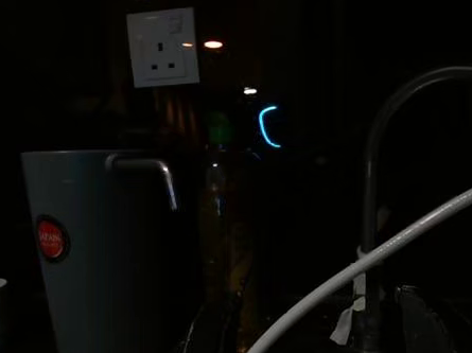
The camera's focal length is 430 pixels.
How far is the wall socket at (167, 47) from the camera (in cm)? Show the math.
Real size ≈ 8.0 cm
Edge pixels: (130, 50), (195, 45)
Apparent size = √((195 − 130)² + (50 − 45)²) = 65 px
Distance = focal length × real size / apparent size = 430 × 8.0 / 65 = 52.9 cm
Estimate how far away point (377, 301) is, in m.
0.44
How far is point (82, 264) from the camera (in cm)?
41.2
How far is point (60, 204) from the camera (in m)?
0.40
